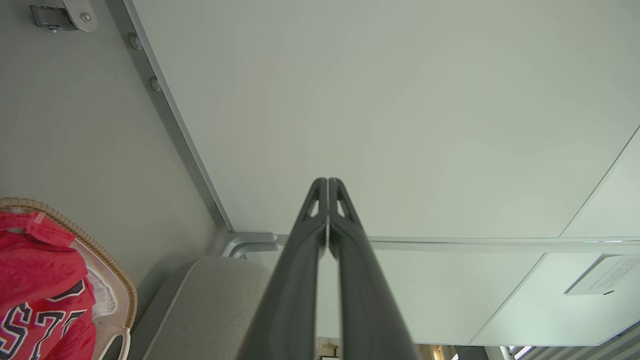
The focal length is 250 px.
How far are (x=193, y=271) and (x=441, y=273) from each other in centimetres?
88.8

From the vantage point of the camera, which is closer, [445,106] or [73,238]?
[73,238]

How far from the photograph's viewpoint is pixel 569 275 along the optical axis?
870 mm

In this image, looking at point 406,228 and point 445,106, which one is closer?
point 445,106

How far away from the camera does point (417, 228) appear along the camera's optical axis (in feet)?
2.686

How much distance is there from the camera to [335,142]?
635 mm

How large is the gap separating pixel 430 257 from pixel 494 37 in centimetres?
73.4

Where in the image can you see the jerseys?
(40, 285)

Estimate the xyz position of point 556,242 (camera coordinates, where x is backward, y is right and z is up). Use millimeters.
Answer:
(-769, 780, -232)

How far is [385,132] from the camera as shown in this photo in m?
0.600

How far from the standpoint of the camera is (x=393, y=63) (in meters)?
0.495

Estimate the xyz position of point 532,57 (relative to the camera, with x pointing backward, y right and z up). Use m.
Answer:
(-0.453, 0.411, 0.223)

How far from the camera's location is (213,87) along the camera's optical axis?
565 millimetres

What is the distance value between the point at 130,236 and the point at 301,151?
45.8cm

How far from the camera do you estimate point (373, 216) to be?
2.634 feet

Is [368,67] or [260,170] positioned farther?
[260,170]

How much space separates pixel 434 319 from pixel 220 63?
144.2 centimetres

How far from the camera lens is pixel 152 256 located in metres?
0.616
